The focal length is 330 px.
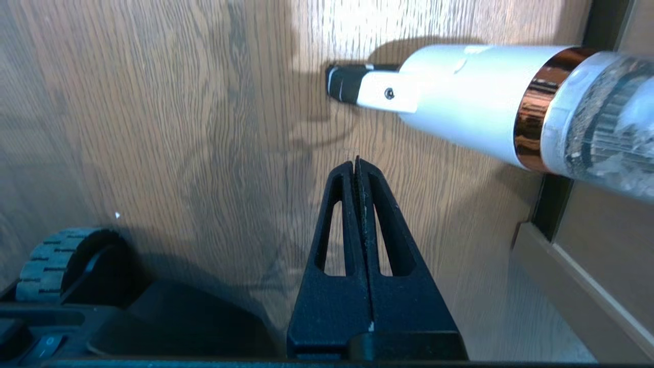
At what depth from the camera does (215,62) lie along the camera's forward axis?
1.240ft

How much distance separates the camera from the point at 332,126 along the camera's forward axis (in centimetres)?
41.0

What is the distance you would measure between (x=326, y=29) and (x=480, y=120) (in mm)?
224

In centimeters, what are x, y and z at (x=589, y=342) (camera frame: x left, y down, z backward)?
(-28.0, 17.0, -34.8)

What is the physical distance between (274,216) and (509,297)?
405mm

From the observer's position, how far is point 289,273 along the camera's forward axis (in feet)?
1.665

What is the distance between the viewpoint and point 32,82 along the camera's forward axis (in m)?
0.389

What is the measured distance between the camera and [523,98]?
182 mm

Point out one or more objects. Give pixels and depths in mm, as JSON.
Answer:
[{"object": "vacuum", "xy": [470, 102], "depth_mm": 215}, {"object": "skirting board", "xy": [571, 276], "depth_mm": 371}]

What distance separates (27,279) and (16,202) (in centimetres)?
15.8

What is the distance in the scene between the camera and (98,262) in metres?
0.414

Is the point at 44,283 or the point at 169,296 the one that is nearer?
the point at 44,283

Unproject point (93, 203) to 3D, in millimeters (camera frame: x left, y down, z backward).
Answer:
(329, 27, -459)

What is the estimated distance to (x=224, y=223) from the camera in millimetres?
471

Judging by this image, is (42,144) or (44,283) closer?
(44,283)

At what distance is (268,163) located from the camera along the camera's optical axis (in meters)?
0.431

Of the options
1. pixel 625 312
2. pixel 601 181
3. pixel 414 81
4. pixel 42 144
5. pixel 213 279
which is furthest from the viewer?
pixel 213 279

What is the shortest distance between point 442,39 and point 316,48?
0.143 metres
